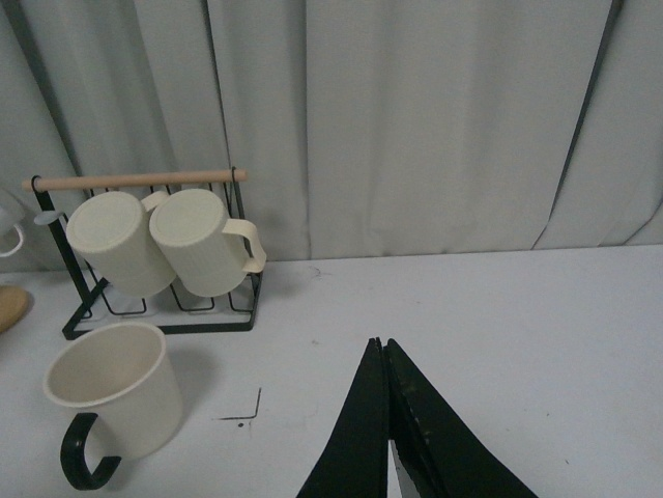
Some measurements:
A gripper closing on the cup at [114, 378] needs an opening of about 8.5 cm.
